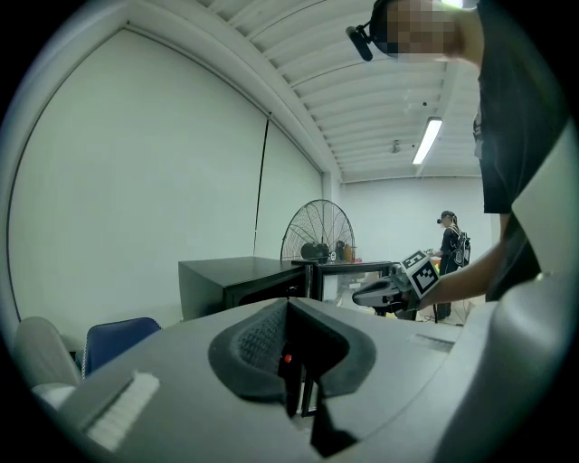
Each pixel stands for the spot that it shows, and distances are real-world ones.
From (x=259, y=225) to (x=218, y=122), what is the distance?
37.32 inches

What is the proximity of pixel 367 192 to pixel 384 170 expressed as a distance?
70.1 centimetres

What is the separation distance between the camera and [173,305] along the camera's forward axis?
61.2 cm

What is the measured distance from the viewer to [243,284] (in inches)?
10.30

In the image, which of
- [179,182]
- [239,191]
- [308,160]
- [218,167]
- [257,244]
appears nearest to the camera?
[179,182]

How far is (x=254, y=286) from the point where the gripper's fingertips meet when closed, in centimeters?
20.7

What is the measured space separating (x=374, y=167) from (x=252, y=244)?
10.992 feet

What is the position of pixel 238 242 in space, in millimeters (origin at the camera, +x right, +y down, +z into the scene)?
(-412, 95, 1061)

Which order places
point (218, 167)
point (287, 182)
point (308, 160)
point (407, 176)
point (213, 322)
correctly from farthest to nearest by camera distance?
point (407, 176), point (308, 160), point (287, 182), point (218, 167), point (213, 322)

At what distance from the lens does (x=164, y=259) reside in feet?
1.97

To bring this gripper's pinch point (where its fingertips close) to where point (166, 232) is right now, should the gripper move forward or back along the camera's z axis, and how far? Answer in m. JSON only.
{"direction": "forward", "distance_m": 0.504}

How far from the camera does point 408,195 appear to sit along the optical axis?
2717 mm

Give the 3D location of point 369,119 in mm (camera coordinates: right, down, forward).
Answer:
(1184, -1649, 1511)

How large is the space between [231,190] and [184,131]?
1.753ft

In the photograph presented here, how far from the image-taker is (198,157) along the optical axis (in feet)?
2.45

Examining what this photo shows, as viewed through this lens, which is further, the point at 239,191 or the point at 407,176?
the point at 407,176

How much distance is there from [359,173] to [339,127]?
5.680 ft

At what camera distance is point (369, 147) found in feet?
7.07

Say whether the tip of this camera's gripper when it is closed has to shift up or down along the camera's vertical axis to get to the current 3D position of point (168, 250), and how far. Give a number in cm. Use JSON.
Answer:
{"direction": "down", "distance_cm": 5.5}

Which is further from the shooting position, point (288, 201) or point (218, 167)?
point (288, 201)

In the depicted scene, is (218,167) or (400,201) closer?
(218,167)

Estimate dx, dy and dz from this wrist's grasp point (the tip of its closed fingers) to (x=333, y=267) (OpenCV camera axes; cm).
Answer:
(15.8, 8.4, 38.4)

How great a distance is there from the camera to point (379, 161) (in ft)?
8.34

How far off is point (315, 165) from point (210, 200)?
2.11 m

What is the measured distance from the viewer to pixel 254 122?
3.750 feet

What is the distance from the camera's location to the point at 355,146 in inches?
86.24

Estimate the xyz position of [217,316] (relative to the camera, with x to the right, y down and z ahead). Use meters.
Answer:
(-0.046, 0.055, 0.074)
